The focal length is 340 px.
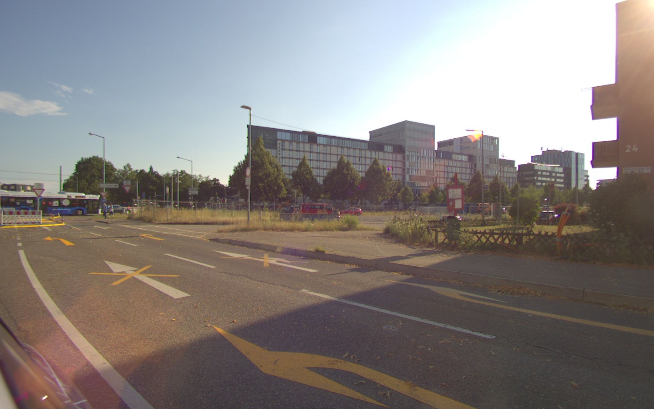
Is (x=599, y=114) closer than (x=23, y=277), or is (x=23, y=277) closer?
(x=23, y=277)

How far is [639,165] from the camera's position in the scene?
51.1 feet

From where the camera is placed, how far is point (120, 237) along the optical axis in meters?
16.0

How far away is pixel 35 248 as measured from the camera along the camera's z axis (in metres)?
11.8

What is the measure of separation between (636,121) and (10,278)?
2316cm

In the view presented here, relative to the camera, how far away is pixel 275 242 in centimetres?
1238

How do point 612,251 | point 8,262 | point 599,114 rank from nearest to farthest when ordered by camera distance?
1. point 612,251
2. point 8,262
3. point 599,114

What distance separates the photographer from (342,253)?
9.53 m

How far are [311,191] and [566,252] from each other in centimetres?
6179

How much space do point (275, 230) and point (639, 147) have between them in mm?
18073

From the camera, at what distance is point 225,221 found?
1199 inches

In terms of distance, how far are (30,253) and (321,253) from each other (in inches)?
360

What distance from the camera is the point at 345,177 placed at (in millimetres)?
74297

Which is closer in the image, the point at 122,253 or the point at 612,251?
the point at 612,251

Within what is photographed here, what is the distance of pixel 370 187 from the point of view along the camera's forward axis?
7877 cm

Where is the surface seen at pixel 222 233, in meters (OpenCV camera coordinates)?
(-5.75, 1.68, 19.61)

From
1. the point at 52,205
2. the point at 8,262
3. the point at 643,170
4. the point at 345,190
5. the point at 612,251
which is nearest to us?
the point at 612,251

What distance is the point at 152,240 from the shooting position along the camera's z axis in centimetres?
1482

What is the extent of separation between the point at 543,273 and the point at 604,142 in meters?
15.0

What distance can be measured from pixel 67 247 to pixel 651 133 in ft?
80.2

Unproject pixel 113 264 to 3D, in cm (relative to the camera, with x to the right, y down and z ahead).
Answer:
(-510, 147, 832)

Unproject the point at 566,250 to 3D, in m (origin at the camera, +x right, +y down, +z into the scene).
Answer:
(6.31, 1.19, 8.76)

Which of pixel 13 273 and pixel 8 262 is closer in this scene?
pixel 13 273
